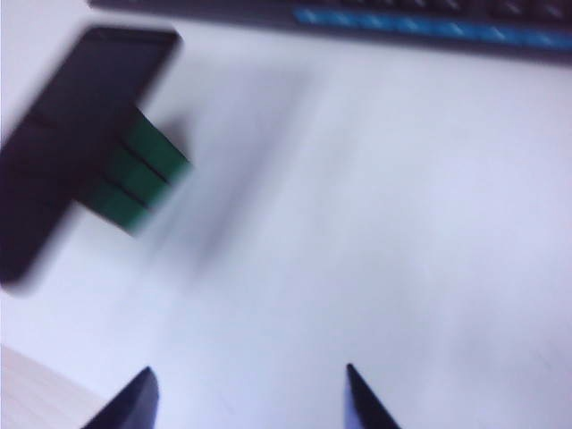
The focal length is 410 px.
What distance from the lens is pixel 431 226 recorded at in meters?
0.21

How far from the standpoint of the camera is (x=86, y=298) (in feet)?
0.80

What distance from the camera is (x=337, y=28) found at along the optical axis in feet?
0.84

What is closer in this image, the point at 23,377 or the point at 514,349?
the point at 514,349

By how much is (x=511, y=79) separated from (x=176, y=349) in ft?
0.78

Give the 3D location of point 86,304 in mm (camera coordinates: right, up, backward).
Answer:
(-122, -54, -242)

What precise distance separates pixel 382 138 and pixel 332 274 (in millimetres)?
86

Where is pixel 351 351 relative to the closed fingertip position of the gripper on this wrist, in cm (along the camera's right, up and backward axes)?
(3.8, -2.9, -9.8)

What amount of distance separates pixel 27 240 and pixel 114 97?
0.08 m

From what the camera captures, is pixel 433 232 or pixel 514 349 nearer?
pixel 514 349

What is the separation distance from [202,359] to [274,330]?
4.1 cm

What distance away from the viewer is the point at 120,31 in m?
0.23

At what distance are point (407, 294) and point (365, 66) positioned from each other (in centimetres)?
14.6

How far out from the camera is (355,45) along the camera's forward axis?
26.9cm

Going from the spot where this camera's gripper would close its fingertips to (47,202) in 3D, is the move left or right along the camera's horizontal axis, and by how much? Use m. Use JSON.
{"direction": "left", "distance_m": 0.104}

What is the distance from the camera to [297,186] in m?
0.24

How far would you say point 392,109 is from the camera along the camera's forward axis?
243 mm

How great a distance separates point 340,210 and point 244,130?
87 mm

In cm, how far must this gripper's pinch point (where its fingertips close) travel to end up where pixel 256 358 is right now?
11.4

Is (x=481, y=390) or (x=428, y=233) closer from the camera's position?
(x=481, y=390)

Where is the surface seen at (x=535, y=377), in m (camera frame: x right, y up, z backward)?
(0.102, -0.069, -0.170)

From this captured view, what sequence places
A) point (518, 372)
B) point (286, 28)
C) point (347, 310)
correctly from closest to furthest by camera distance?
1. point (518, 372)
2. point (347, 310)
3. point (286, 28)

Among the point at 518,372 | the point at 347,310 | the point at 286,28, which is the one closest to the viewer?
the point at 518,372

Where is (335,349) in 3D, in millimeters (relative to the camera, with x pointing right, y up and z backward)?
(21, -66, -196)

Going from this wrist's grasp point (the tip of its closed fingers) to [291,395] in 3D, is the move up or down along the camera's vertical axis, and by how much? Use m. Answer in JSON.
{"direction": "down", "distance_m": 0.049}

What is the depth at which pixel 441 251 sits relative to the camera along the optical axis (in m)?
0.20

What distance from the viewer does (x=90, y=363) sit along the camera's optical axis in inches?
8.90
